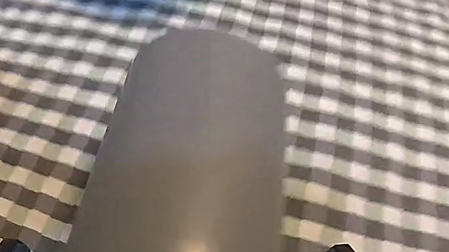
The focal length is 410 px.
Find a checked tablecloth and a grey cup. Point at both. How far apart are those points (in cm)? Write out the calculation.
Checked tablecloth: pixel (362, 22), depth: about 25.3 cm
Grey cup: pixel (188, 167), depth: about 11.8 cm
Difference in the image plane: about 15.3 cm
Depth difference = 25.3 - 11.8 = 13.5 cm
Straight-line distance = sqrt(difference in the image plane^2 + depth difference^2) = sqrt(15.3^2 + 13.5^2) = 20.4 cm
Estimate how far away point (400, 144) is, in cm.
19.4
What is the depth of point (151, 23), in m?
0.255
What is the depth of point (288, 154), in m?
0.195
